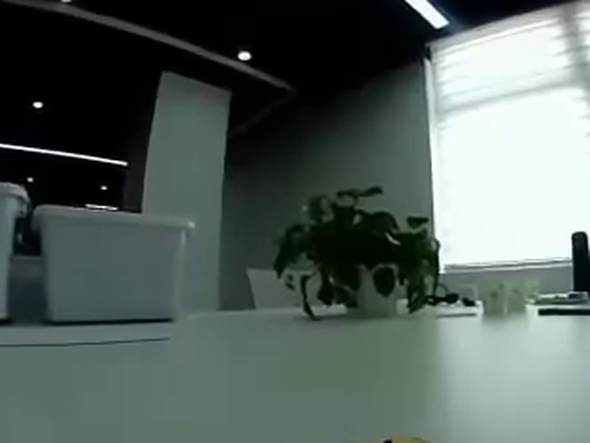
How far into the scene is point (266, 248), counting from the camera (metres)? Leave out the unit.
3.761
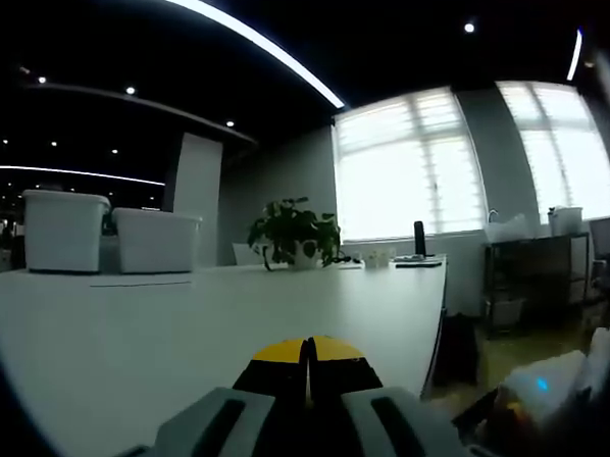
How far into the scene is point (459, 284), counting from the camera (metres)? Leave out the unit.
1.664
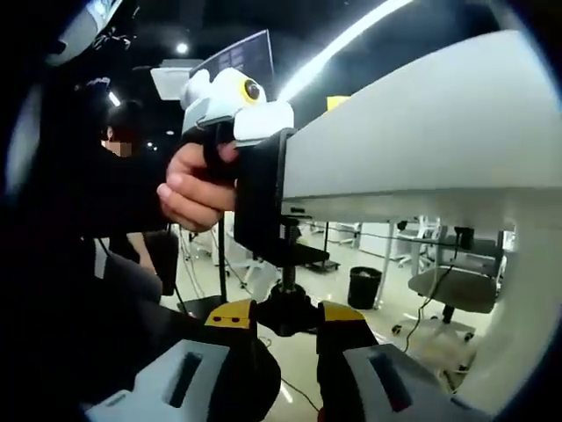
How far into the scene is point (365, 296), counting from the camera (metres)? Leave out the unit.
1.184
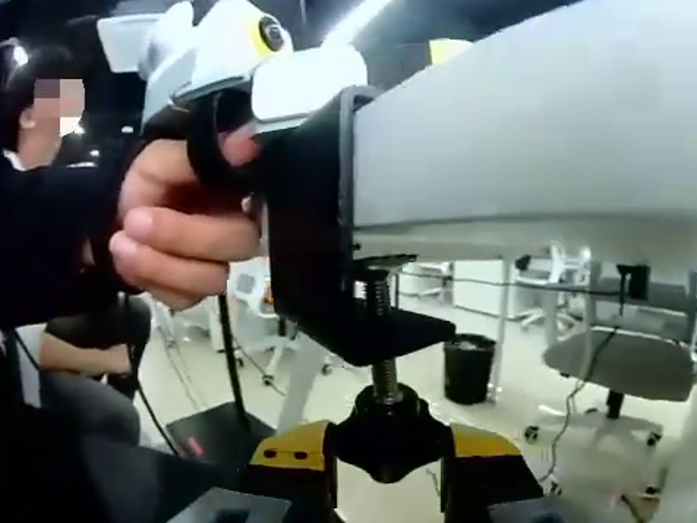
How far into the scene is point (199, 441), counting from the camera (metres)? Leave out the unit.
0.802
